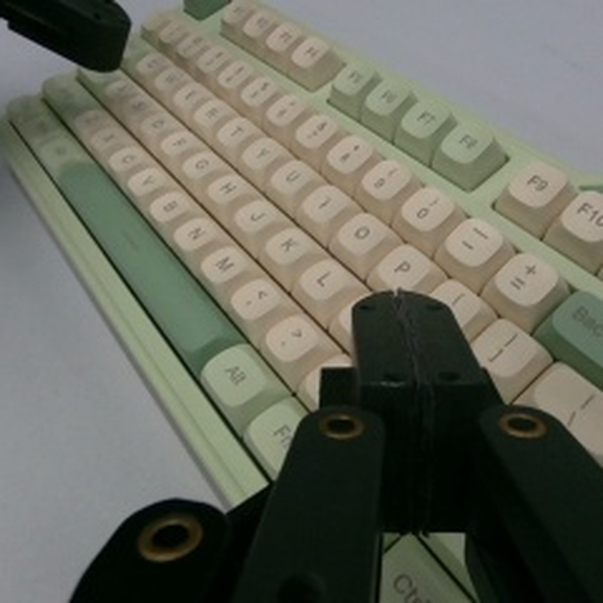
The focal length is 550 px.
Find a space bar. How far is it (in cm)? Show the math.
Location: (192, 320)
Opposite edges: (123, 278), (165, 246)
Span in pixels = sqrt((165 - 123)^2 + (278 - 246)^2) = 53 px
Actual span ≈ 1.7 cm
Distance = focal length * actual span / span in pixels = 550 * 1.7 / 53 = 17.6 cm
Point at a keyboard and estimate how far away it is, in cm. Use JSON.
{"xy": [257, 182], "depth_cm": 19.6}
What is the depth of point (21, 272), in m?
0.228
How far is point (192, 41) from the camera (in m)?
0.248
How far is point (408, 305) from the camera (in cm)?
10.1
